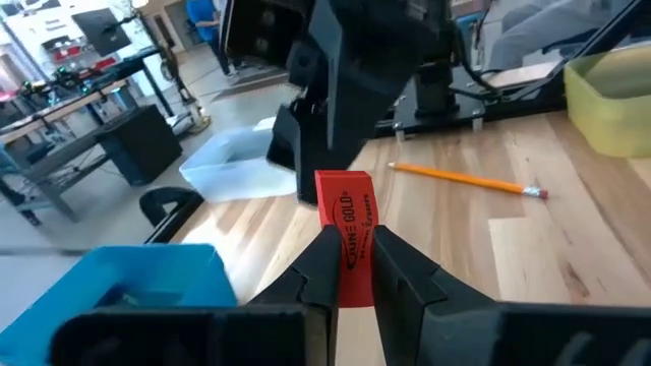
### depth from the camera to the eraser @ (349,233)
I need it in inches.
4.2 inches

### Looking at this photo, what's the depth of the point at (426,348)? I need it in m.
0.060 metres

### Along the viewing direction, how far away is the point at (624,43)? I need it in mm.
369 millimetres

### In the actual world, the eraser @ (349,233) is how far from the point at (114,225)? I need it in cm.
303.8 centimetres

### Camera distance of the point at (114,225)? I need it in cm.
260.3 centimetres

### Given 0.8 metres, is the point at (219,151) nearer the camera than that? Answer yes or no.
yes

